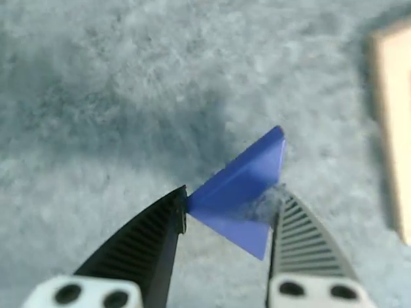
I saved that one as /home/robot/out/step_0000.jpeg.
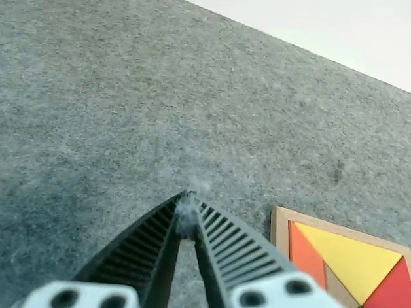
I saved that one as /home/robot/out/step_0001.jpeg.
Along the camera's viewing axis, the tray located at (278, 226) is 217 millimetres out.
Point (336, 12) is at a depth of 388 millimetres.
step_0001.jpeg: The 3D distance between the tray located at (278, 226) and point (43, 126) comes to 189 millimetres.
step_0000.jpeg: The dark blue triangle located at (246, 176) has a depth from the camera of 114 millimetres.
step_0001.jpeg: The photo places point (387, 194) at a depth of 286 millimetres.
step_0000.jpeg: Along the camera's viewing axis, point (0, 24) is 100 millimetres out.
